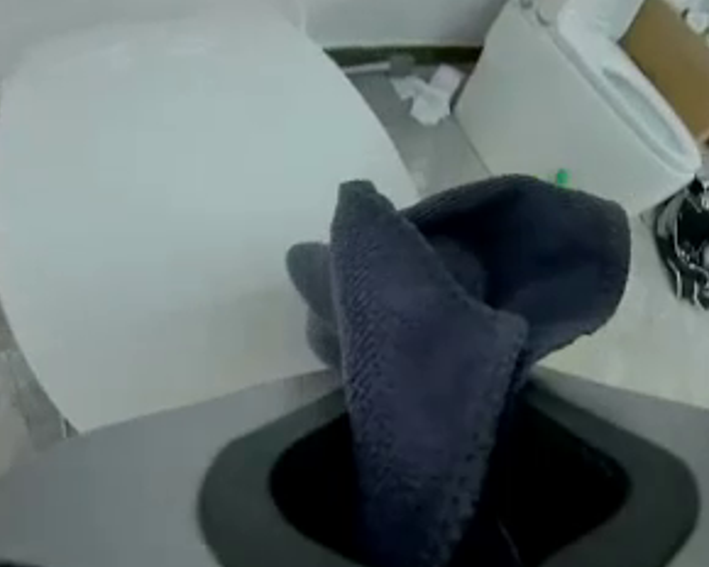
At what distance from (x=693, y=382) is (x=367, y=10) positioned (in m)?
1.564

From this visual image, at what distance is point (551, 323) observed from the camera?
3.77 inches

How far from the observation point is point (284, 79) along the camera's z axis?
337 millimetres

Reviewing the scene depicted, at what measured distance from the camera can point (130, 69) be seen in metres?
0.294

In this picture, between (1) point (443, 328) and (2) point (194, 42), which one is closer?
(1) point (443, 328)

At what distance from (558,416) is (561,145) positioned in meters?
0.906

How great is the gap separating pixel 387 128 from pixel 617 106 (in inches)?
24.10

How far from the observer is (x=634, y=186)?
67.5 cm

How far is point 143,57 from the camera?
304 mm

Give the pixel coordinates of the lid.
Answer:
[147, 228]

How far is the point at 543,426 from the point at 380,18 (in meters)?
1.103

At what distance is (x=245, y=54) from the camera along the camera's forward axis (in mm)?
334

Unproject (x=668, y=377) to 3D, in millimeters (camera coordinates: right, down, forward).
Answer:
(945, 357, 916)

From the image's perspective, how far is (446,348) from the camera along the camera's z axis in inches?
3.09

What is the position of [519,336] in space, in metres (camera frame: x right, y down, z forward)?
(0.038, 0.014, 0.083)

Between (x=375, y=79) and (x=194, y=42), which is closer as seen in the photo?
(x=194, y=42)

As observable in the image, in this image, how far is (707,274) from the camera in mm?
989

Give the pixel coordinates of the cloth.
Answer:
[451,304]

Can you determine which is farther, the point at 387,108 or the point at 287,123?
the point at 387,108
